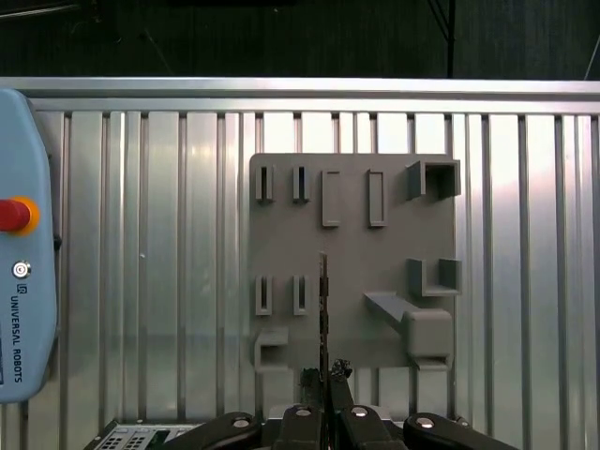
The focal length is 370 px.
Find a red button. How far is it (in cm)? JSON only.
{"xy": [15, 216], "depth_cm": 32.1}
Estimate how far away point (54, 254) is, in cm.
34.6
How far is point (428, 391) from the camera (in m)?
0.38
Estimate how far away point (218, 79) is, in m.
0.38
